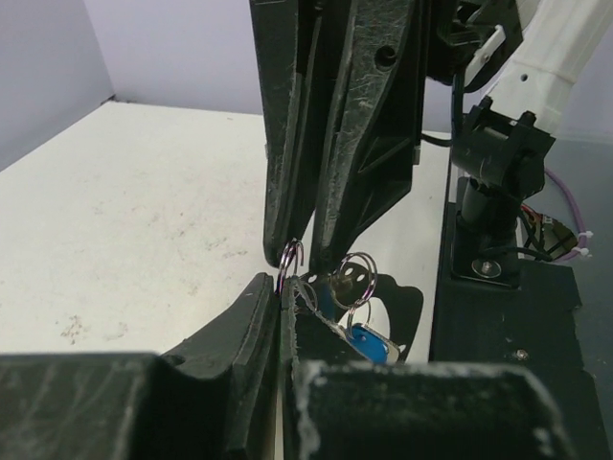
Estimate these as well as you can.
The spot at [365, 82] closer than the spot at [594, 392]? Write 1 for yes and 0 for no.
1
whether the spot at [465, 163] is farther from the viewer than the spot at [241, 330]
Write 1 for yes and 0 for no.
1
Is the spot at [549, 280] at less than 60 cm from the camera? Write 1 for yes and 0 for no.
1
Give me the depth of the spot at [401, 45]. Report lengths in centimeters.
Approx. 15.2 cm.
The spot at [471, 165]: less than 30 cm from camera? Write 1 for yes and 0 for no.
0
